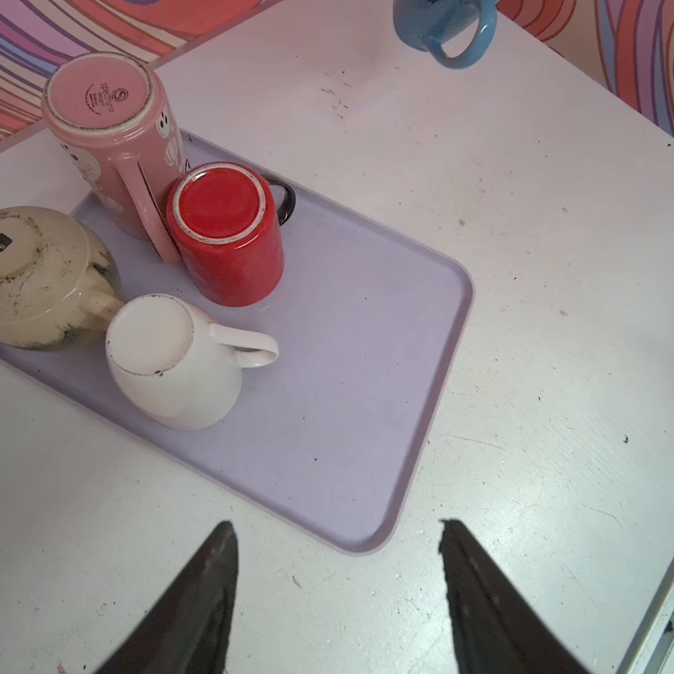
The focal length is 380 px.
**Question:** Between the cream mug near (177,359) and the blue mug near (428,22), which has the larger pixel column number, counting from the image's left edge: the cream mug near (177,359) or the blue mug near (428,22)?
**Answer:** The blue mug.

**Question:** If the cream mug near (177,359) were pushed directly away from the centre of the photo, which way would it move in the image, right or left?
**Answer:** Left.

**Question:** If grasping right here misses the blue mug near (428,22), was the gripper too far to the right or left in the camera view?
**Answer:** Left.

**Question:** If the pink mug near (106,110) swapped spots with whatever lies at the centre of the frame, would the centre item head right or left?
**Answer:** Left.

